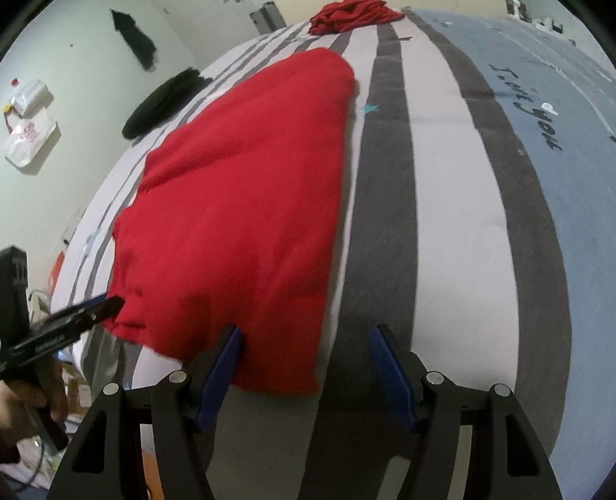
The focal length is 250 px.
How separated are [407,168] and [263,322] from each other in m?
0.14

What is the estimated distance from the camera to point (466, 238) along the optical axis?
4.71 inches

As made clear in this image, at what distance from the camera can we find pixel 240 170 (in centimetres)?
17.5

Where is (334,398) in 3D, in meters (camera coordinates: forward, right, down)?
(0.105, 0.013, 0.073)

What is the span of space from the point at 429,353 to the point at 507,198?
11.2 cm

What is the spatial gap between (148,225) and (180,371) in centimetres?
17.1

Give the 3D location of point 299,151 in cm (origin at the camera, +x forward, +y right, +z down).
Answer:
(16.4, -0.6, -7.0)

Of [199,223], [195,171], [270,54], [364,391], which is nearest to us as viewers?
[364,391]

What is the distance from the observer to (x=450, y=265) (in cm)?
11.7

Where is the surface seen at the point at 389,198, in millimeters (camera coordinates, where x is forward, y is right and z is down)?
(150, 52, -33)

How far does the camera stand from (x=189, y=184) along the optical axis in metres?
0.20

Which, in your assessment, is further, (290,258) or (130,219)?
(130,219)

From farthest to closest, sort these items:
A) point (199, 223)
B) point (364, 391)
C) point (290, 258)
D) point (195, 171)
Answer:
point (195, 171) > point (199, 223) > point (290, 258) > point (364, 391)

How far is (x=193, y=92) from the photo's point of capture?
0.54m

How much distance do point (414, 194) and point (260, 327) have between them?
0.401ft

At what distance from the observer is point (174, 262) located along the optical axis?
5.84 inches

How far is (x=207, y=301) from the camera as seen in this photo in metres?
0.13

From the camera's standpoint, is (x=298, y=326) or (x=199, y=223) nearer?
(x=298, y=326)

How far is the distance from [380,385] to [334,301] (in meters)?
0.05

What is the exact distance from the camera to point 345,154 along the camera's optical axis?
7.15 inches

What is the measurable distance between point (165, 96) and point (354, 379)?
72.4 cm

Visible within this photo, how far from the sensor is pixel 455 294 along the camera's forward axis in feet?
0.36

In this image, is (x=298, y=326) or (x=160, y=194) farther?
(x=160, y=194)
